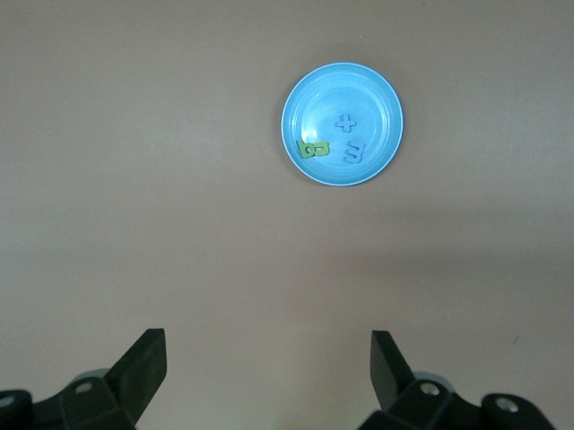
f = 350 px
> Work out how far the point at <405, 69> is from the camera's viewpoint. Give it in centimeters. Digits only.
57.4
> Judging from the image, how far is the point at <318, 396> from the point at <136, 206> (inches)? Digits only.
19.7
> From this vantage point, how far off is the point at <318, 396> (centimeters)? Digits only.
66.7
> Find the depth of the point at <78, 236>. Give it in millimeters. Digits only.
663
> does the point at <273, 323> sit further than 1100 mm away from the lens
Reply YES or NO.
NO
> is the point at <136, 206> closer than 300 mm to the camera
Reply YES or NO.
NO
